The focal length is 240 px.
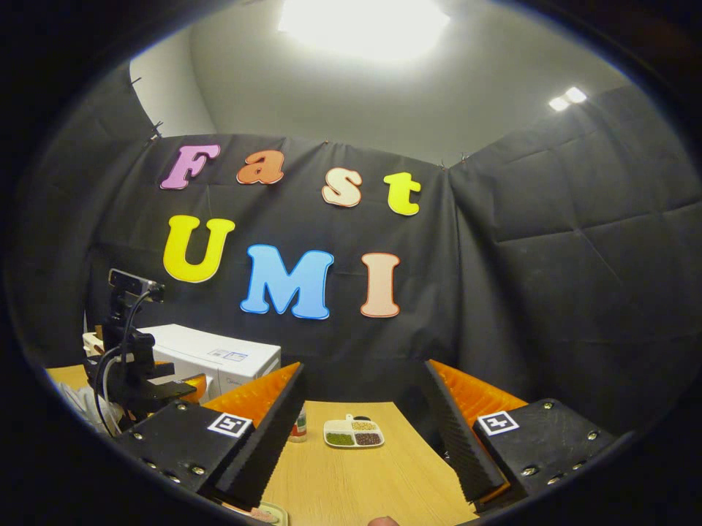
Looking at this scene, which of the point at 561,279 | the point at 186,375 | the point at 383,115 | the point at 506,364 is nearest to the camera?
the point at 186,375

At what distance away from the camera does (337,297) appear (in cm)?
87.9

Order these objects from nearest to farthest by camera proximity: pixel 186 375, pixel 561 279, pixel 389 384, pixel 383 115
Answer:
pixel 186 375 → pixel 561 279 → pixel 389 384 → pixel 383 115

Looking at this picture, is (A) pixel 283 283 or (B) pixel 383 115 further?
(B) pixel 383 115

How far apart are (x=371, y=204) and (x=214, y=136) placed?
3.301 feet

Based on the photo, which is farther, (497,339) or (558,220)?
(497,339)

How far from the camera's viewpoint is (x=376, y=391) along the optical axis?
797 mm

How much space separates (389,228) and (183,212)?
94.4 cm

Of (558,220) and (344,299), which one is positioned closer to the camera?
(558,220)

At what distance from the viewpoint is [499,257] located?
27.70 inches

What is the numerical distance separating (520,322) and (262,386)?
78.1 centimetres

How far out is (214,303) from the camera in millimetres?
813

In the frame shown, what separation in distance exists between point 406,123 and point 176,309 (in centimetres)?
278.1

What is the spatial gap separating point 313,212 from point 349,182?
23.0 cm

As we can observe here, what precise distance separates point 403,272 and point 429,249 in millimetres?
164

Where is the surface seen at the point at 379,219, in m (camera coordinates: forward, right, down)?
(0.970, 0.120, -0.208)

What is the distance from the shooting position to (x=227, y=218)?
89.5cm

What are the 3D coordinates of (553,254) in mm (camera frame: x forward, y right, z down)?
(507, 598, -33)

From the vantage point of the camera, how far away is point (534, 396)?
17.73 inches

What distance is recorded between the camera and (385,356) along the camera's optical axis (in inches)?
33.00

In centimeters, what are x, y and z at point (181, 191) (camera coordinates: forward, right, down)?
(87.8, -82.4, -39.4)

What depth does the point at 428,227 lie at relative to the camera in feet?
3.178

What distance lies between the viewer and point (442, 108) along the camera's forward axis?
6.073ft
